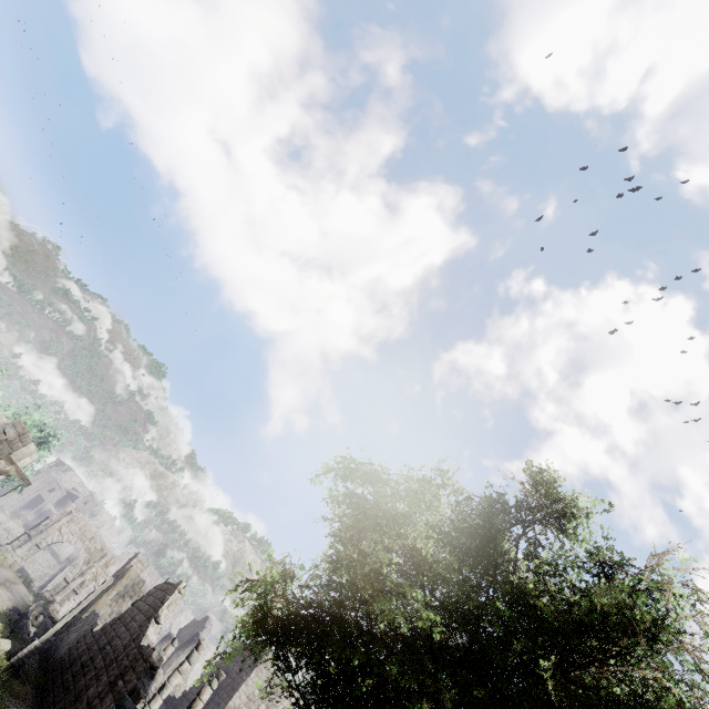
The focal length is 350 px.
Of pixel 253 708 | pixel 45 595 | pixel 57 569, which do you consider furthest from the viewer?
pixel 57 569

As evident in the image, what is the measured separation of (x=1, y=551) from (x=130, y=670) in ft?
80.8

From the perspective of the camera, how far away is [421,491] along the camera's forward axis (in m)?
7.14

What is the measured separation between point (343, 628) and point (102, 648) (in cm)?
2020

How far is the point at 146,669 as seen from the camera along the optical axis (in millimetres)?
14102

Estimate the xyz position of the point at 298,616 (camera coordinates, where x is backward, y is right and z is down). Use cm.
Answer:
(-693, -109, 512)

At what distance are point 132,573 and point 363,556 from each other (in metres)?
30.1

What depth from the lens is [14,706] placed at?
14633 millimetres

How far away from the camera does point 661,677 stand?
537cm

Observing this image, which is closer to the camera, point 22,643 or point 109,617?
point 22,643

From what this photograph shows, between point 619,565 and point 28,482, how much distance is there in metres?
16.8

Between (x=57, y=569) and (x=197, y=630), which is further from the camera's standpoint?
(x=57, y=569)

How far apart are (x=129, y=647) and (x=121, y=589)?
15.5 metres

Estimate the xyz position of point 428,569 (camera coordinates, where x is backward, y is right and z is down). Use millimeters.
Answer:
(-7918, 1645, 4813)

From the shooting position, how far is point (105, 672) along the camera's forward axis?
15.6m

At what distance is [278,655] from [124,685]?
38.7ft

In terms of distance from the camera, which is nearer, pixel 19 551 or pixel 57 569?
pixel 19 551

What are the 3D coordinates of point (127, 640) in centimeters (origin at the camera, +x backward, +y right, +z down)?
(-1712, -1094, 1383)

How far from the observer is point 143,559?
101ft

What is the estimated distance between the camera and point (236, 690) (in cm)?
2377

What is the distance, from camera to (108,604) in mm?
28312

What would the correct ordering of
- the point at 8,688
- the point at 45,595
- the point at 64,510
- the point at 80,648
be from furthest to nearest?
the point at 64,510 → the point at 45,595 → the point at 80,648 → the point at 8,688

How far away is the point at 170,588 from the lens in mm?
19781
